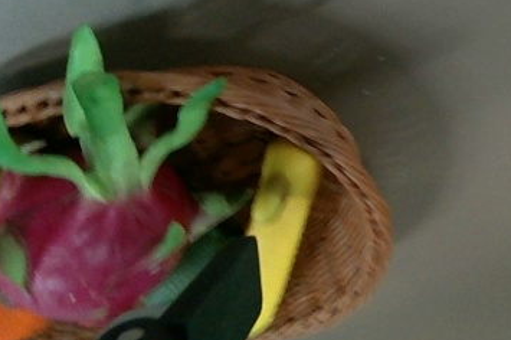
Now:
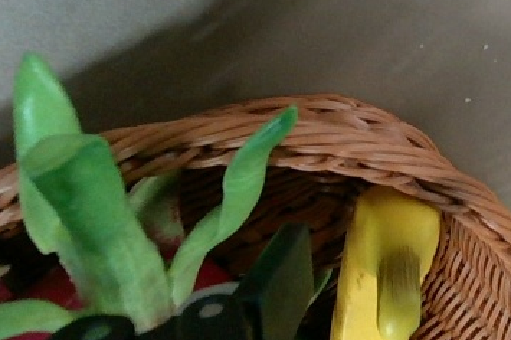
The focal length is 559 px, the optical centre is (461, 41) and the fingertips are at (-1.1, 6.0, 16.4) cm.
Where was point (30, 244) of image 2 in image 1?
[65, 128]
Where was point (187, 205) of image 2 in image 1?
[162, 126]
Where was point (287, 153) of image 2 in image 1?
[223, 104]
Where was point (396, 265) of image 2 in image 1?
[271, 183]
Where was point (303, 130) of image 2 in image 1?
[237, 92]
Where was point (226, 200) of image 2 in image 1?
[179, 126]
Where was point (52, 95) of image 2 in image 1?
[91, 46]
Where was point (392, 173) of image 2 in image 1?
[288, 129]
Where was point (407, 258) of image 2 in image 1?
[281, 180]
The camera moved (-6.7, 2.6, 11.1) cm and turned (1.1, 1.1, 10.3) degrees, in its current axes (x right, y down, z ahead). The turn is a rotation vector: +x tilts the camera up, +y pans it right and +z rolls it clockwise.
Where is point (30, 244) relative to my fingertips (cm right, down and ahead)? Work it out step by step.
Same point in image 1: (65, 128)
Lens distortion: too large to triangulate
Depth ≈ 21.3 cm
Right of the camera ≈ -16.6 cm
Down from the camera ≈ 7.8 cm
From the fingertips = (right, down, depth) - fingertips = (-16.6, 7.8, 21.3) - (-1.1, 6.0, 16.4) = (-15.5, 1.8, 4.9) cm
Would closing now pinch that exact spot? no
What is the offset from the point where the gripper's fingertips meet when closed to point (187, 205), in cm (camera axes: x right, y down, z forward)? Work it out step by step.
Same point in image 1: (162, 126)
Lens distortion: small, but the parallax is too slight for a reliable depth
Depth ≈ 25.6 cm
Right of the camera = (x - centre x) · depth / focal length = (187 - 461) · 25.6 / 559 = -12.5 cm
Down from the camera = (y - centre y) · depth / focal length = (205 - 41) · 25.6 / 559 = 7.5 cm
From the fingertips = (right, down, depth) - fingertips = (-12.5, 7.5, 25.6) - (-1.1, 6.0, 16.4) = (-11.4, 1.5, 9.2) cm
Would closing now pinch that exact spot? no
